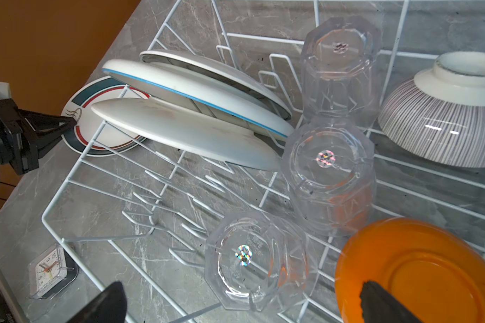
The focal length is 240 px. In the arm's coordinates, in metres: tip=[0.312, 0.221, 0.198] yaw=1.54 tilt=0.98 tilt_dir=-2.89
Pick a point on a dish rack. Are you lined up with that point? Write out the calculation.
Dish rack: at (169, 191)
Where the gripper would land if lowered vertically: (283, 288)
Error right in the image ≈ -0.195 m
Error up in the image ≈ 0.122 m
Image right, in the arm's axes = (cos(yaw), sin(yaw)) = (cos(1.54), sin(1.54)) = (0.031, 1.000)
Image up, in the arm's axes = (-sin(yaw), cos(yaw)) = (-1.000, 0.031)
Move = error right · image right + error up · image up = -0.195 · (0.031, 1.000) + 0.122 · (-1.000, 0.031) = (-0.128, -0.191) m
Goal = tip + move = (0.312, 0.221) + (-0.128, -0.191) = (0.184, 0.030) m
Distance to move = √((-0.128)² + (-0.191)²) = 0.230 m
Lined up (within 0.02 m)? 0.230 ≥ 0.02, so no
